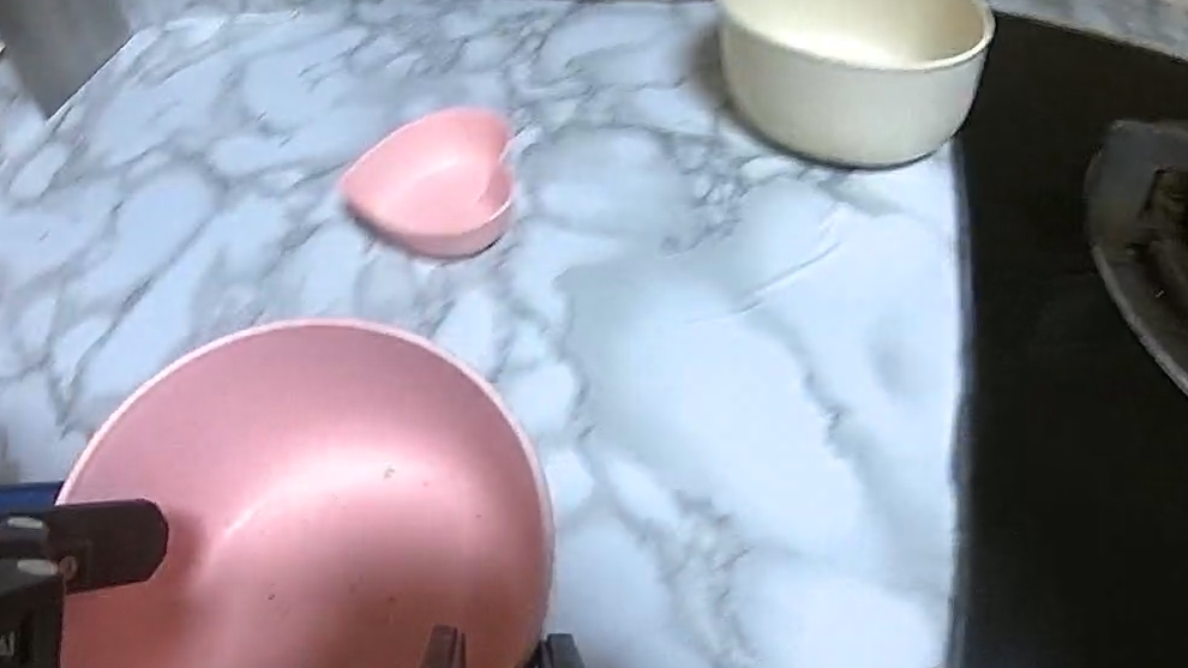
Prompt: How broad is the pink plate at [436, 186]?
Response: around 6.5cm

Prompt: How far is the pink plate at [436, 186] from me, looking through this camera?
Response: around 34.2cm

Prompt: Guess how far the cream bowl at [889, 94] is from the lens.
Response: around 28.1cm

